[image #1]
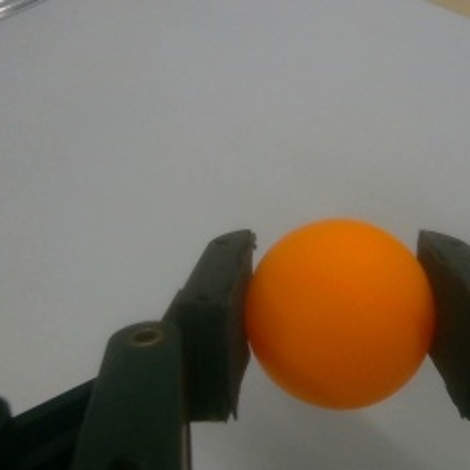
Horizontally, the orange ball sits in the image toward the right.
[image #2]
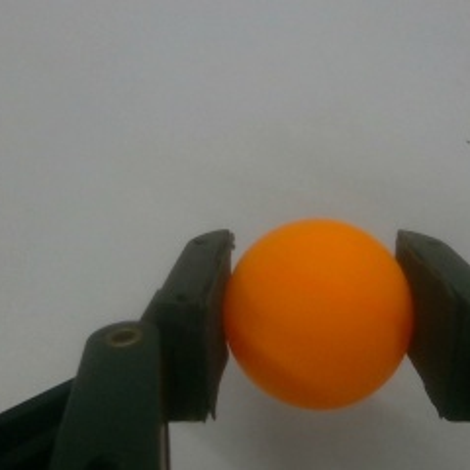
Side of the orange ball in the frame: right.
